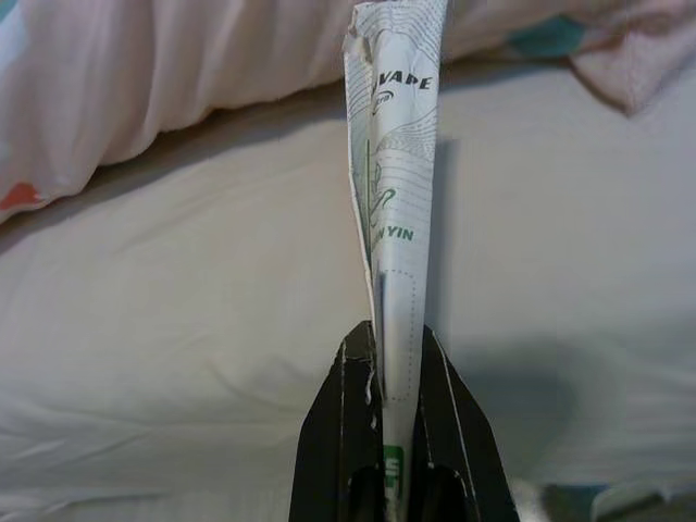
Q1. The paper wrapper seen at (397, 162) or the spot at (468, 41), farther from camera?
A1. The spot at (468, 41)

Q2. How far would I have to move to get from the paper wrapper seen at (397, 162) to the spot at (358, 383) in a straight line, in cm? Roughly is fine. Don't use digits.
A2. Five centimetres

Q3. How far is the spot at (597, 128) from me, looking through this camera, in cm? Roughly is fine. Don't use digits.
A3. Seventeen centimetres

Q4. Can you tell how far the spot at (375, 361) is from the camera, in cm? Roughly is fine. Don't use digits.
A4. Eight centimetres

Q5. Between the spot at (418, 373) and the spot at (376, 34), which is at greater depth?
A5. The spot at (376, 34)

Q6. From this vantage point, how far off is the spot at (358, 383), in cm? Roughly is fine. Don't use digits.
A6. Eight centimetres

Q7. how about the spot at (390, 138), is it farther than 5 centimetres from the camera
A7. Yes

